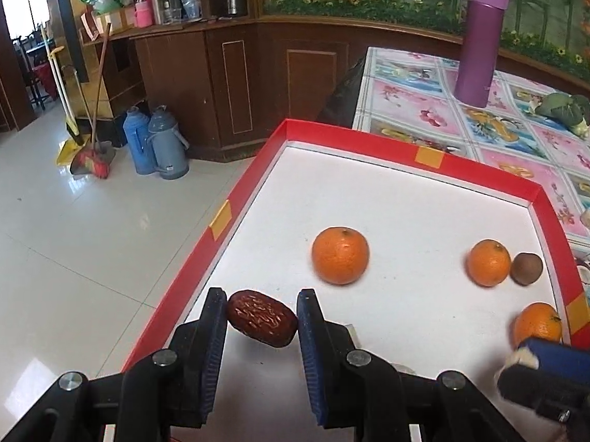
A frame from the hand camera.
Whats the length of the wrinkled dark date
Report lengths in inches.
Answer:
1.1 in
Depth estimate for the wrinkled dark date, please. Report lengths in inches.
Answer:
4.3 in
